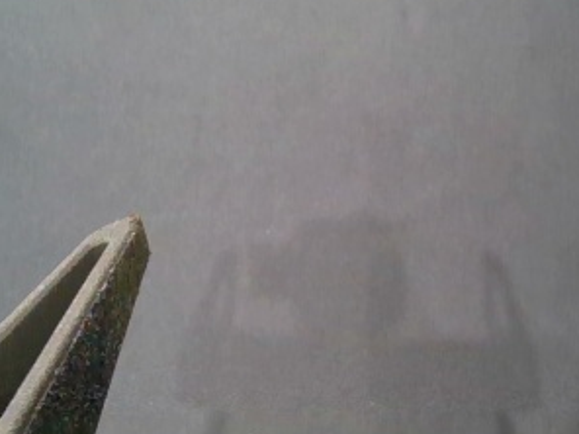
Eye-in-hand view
the spot at (198, 384) vs the spot at (34, 427) closest:
the spot at (34, 427)
range the spot at (34, 427) to the spot at (272, 4):
27.8cm
camera range to the spot at (14, 81):
31.1cm
distance from camera to the spot at (272, 4):
32.3cm
camera-to-spot at (196, 186) distance:
27.8cm
nearest pick (the spot at (90, 339), the spot at (493, 378)):
the spot at (90, 339)
Euclidean the spot at (196, 186)–the spot at (198, 384):
8.6cm
est. distance the spot at (14, 81) to the spot at (90, 339):
24.8cm
